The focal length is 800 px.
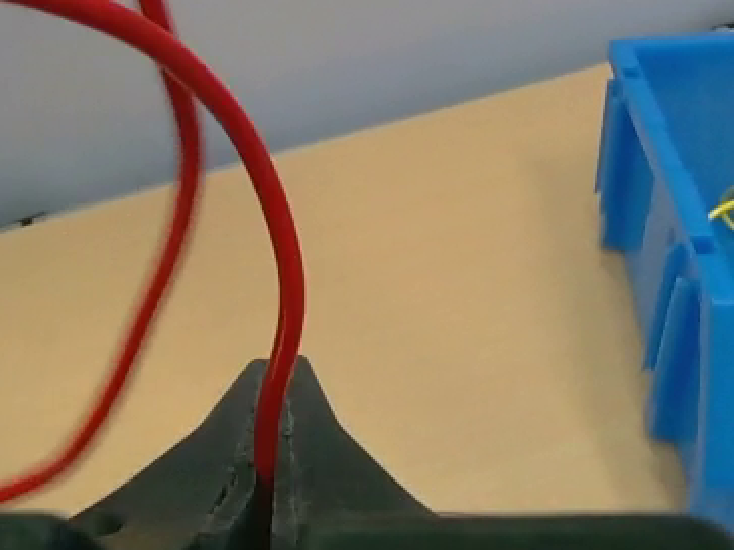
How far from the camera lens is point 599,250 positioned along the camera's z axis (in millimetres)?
467

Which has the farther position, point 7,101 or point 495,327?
point 7,101

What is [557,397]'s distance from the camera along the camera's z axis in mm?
391

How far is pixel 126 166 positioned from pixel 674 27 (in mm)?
475

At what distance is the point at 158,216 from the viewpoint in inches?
21.20

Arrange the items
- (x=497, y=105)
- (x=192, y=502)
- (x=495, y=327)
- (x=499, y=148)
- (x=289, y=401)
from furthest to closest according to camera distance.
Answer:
(x=497, y=105)
(x=499, y=148)
(x=495, y=327)
(x=289, y=401)
(x=192, y=502)

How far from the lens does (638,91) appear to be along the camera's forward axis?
0.380m

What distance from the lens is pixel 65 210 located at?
1.966 ft

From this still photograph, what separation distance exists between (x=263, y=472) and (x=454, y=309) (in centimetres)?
35.6

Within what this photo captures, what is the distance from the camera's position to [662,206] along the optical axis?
35.9 cm

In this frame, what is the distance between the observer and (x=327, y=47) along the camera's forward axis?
59.4 cm

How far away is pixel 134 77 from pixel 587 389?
1.228ft

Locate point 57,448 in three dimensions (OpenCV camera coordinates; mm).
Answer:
(-157, 88, 394)

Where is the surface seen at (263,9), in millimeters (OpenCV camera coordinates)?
(-74, -189, 559)

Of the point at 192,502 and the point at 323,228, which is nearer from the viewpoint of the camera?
the point at 192,502

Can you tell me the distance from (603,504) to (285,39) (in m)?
0.390

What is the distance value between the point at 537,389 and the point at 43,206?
40.1 cm

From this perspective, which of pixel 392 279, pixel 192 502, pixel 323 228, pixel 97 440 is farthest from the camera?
pixel 323 228

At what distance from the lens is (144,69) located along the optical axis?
55.7cm

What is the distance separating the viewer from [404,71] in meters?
0.629

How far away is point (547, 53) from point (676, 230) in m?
0.391

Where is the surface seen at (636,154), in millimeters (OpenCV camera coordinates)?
(132, -60, 403)

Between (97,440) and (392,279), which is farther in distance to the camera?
(392,279)
